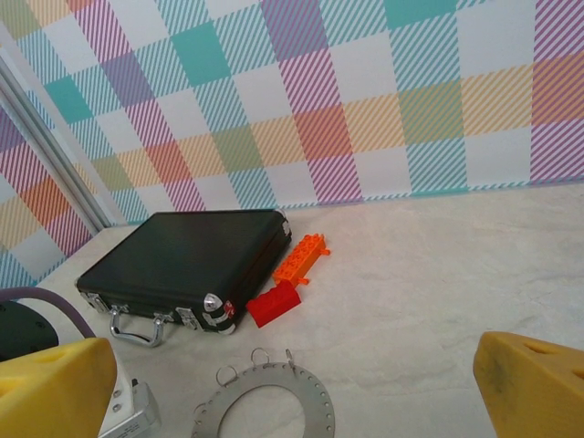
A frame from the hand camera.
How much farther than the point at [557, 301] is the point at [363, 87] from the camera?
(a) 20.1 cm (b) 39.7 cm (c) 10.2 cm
a
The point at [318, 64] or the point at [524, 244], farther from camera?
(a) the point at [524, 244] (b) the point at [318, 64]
b
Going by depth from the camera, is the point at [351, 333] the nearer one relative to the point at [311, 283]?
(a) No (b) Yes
b
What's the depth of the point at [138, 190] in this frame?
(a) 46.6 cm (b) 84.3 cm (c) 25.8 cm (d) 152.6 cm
b
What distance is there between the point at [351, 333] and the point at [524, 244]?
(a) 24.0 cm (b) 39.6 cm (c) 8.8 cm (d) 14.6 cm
a
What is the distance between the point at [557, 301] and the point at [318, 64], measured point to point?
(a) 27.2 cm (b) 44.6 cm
b
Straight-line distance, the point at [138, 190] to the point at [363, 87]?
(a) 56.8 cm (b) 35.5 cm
a
